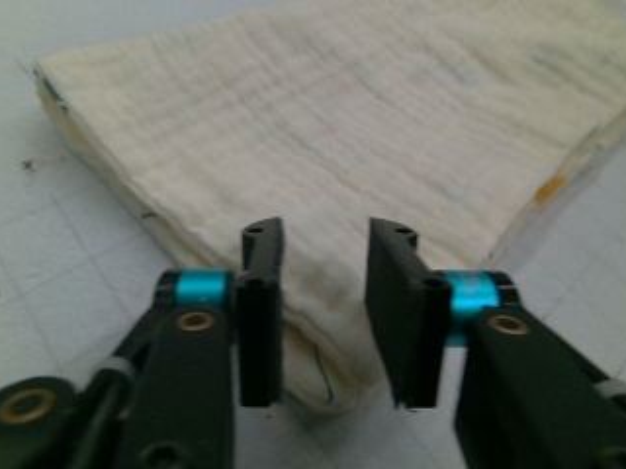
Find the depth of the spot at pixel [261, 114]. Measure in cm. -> 15.3 centimetres
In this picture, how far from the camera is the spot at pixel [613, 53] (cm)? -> 21.6 centimetres
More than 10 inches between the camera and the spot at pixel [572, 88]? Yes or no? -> no
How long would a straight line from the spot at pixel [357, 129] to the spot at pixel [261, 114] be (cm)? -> 3.7 centimetres
